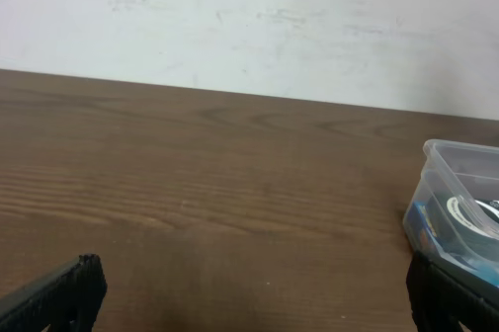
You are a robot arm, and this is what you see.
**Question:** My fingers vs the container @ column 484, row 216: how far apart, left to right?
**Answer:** Centering the tool tip on the container calls for a sideways translation of 17.8 cm right.

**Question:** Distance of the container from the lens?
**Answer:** The container appears at a camera distance of 23.8 cm.

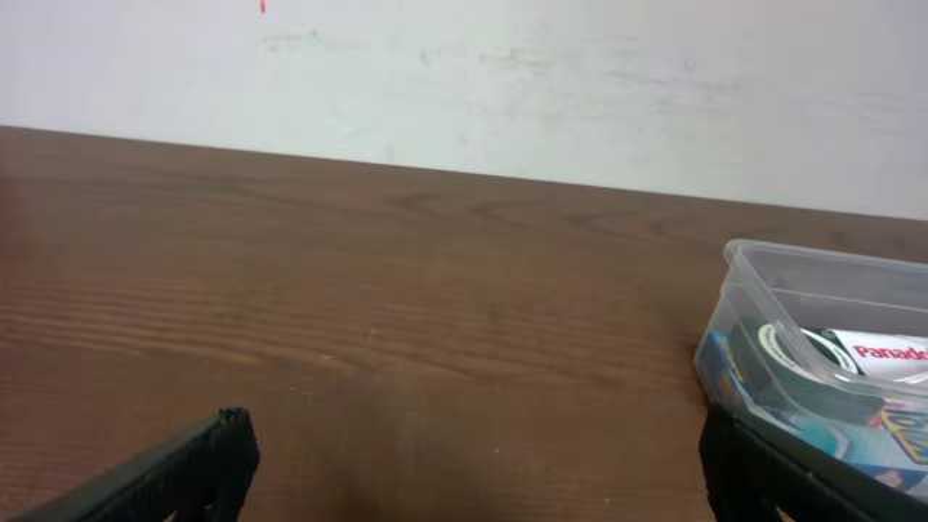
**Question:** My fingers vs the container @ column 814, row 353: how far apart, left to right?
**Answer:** Centering the tool tip on the container calls for a sideways translation of 17.7 cm right.

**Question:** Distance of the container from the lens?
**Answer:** The container appears at a camera distance of 23.8 cm.

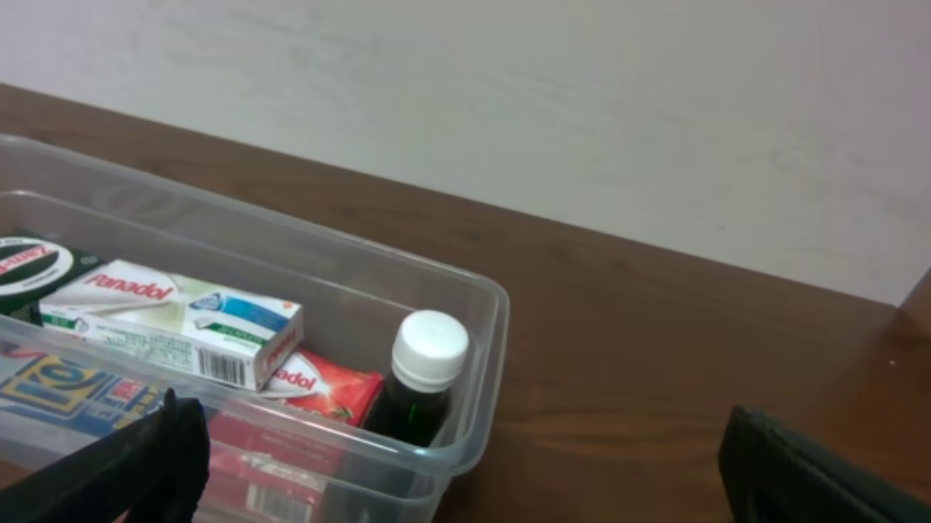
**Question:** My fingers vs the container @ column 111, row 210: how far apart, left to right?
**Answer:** Centering the tool tip on the container calls for a sideways translation of 21.0 cm left.

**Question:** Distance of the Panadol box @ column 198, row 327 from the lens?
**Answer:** The Panadol box @ column 198, row 327 appears at a camera distance of 25.9 cm.

